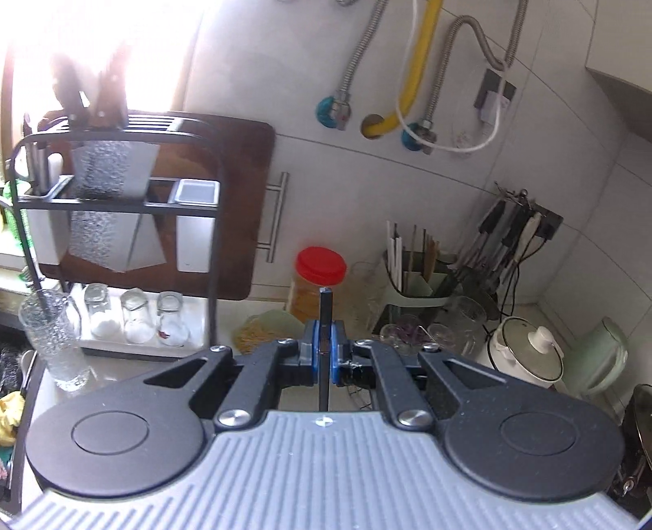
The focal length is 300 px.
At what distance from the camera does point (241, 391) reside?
69 millimetres

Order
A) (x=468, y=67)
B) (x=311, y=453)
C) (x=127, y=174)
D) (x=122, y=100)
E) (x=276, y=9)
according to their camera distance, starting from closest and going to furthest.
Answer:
1. (x=311, y=453)
2. (x=122, y=100)
3. (x=127, y=174)
4. (x=276, y=9)
5. (x=468, y=67)

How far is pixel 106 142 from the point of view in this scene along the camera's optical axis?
0.798ft

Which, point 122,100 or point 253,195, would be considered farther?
point 253,195

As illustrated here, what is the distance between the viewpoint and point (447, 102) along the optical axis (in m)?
0.470

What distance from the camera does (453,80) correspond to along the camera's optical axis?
446 mm

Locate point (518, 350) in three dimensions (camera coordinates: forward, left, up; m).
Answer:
(0.440, -0.337, -0.165)

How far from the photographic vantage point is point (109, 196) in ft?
0.916

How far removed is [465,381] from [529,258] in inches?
36.59

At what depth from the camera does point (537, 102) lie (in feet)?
1.634

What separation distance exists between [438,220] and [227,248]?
1.413 feet

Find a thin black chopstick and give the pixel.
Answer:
(325, 314)

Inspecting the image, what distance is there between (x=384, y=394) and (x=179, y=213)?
11.91 inches

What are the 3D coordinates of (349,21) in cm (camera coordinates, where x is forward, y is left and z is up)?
(35.9, -3.5, 35.2)

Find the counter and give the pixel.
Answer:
[118,373]

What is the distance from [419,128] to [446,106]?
8.0 centimetres

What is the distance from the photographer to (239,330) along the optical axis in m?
0.484

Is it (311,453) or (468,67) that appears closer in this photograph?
(311,453)

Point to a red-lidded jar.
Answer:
[316,285]

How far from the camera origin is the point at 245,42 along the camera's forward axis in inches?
13.84
